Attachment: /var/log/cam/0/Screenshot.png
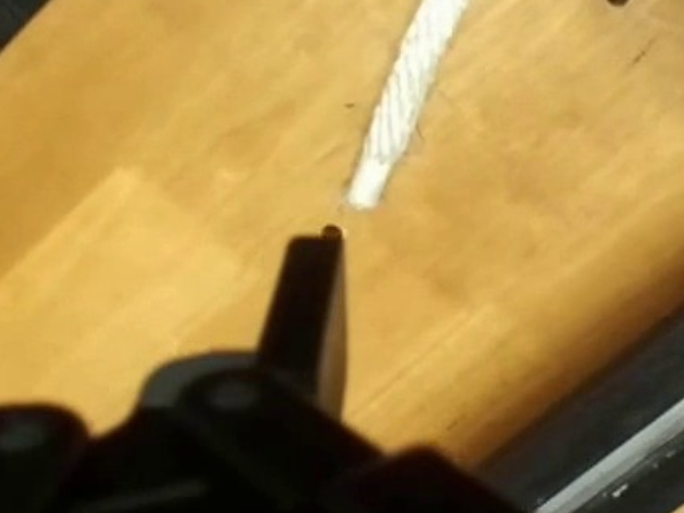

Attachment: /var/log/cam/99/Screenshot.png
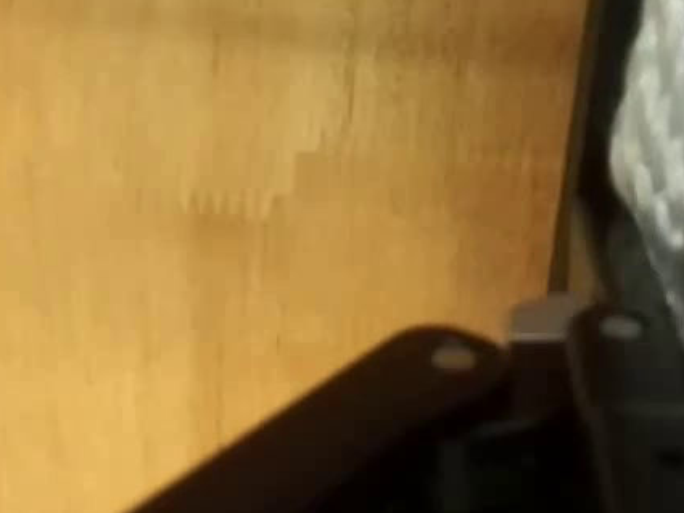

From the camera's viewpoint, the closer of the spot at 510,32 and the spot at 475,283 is the spot at 510,32.
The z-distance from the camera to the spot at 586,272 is 15 centimeters.
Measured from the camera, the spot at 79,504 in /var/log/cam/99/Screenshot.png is 29 centimeters away.
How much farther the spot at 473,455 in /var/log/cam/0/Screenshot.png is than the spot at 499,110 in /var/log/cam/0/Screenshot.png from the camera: 9 centimeters.
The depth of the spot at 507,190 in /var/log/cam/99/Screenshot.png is 24 centimeters.
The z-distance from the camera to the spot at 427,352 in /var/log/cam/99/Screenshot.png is 12 centimeters.
